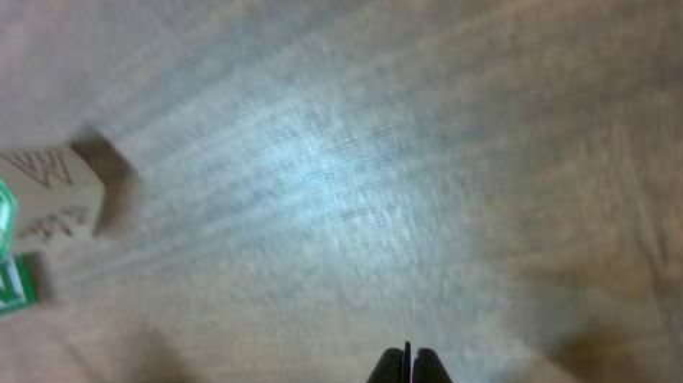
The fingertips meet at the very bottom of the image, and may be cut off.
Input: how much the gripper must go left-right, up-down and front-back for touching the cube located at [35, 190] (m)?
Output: Left 0.132 meters, then up 0.007 meters, then forward 0.075 meters.
